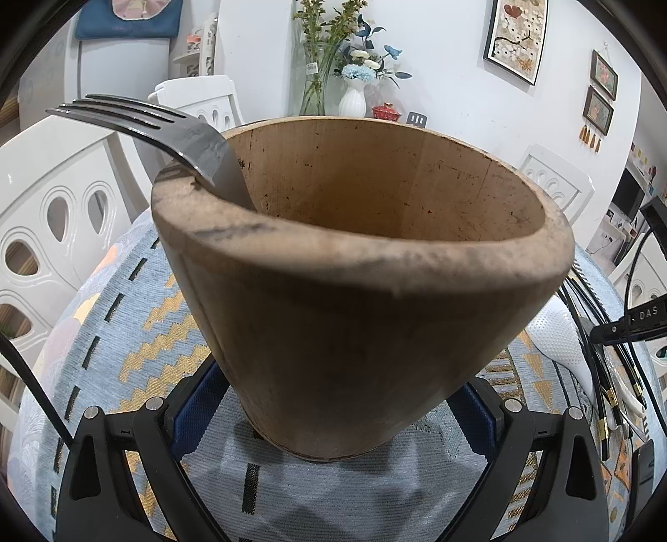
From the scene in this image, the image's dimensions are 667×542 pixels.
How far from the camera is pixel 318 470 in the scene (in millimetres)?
97

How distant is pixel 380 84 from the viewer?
72.6 centimetres

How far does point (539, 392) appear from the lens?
0.429ft

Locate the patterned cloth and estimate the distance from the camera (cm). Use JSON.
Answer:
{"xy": [138, 300], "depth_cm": 14.8}

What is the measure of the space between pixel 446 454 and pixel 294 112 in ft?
3.13

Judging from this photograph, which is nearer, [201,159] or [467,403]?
[201,159]

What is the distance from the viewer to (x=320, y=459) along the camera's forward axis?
0.10m

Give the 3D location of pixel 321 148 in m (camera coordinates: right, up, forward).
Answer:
(-0.004, 0.046, 0.082)

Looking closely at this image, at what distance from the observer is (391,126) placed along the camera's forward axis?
81 mm

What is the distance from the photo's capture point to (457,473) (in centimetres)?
9.6

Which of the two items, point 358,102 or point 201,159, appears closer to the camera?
point 201,159

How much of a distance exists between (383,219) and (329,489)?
0.13 meters

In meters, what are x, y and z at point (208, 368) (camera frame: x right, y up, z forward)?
(-0.046, -0.034, 0.084)

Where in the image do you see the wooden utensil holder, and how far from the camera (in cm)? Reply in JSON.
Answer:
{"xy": [358, 284], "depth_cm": 2.5}

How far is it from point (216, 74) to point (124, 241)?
74.9 cm

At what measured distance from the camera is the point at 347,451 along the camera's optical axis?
8.3cm

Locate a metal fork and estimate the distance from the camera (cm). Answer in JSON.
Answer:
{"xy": [166, 129], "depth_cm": 4.0}

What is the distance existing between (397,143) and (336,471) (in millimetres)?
145

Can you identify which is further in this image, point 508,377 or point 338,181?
point 508,377

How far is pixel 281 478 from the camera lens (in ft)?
0.30
